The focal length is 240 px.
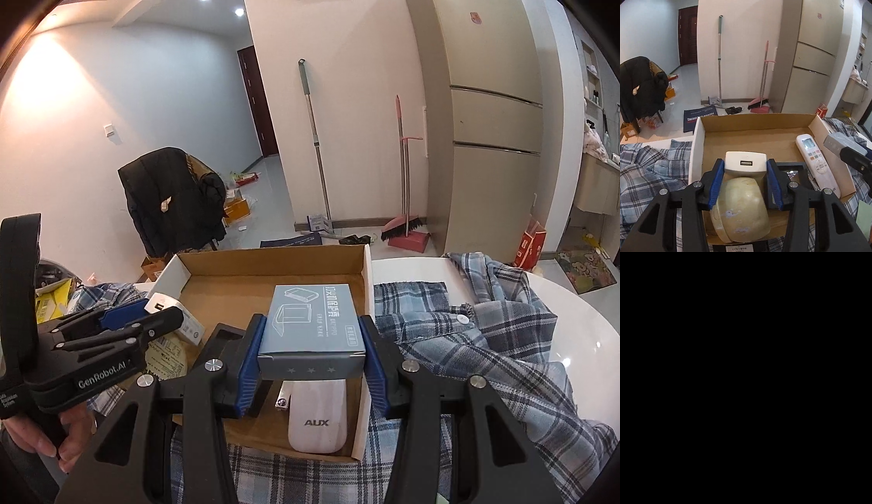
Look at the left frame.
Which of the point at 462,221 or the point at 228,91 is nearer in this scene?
the point at 462,221

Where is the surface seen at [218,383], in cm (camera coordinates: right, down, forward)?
(-3.1, 4.2, 6.8)

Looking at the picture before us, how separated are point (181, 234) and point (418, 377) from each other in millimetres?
1448

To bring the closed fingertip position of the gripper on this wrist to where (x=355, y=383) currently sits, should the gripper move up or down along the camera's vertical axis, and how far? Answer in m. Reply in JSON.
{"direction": "down", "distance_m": 0.057}

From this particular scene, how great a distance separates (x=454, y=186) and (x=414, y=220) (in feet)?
1.76

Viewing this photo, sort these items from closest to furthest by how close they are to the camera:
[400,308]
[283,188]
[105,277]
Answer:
[400,308], [105,277], [283,188]

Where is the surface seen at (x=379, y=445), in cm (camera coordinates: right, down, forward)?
(5.0, 13.1, 12.4)

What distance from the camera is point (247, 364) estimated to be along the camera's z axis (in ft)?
0.26

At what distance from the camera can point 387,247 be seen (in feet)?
4.65

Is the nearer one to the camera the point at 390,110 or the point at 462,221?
the point at 462,221

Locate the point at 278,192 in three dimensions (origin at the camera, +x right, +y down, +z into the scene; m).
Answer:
(-0.330, -0.721, 2.492)

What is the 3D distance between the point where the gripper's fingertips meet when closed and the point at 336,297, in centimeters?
2.1

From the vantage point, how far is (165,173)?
1.10m

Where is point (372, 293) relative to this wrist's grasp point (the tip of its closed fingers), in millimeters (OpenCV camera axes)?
(47, -10, 46)

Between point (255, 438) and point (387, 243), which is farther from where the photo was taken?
point (387, 243)

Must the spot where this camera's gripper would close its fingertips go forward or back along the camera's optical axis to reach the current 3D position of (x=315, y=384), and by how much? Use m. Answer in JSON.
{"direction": "forward", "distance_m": 0.027}

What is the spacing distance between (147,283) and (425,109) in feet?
4.88

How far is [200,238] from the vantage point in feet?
4.41

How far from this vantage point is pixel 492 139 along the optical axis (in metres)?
0.70

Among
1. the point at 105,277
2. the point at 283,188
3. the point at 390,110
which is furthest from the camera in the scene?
the point at 283,188

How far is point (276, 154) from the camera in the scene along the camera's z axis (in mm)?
3968

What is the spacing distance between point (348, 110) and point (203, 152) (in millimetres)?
1998

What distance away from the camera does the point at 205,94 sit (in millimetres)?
2311

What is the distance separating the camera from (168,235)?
1271 mm

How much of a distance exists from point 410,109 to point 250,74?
340.1cm

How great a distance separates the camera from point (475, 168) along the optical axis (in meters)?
0.81

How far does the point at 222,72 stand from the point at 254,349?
156.41 inches
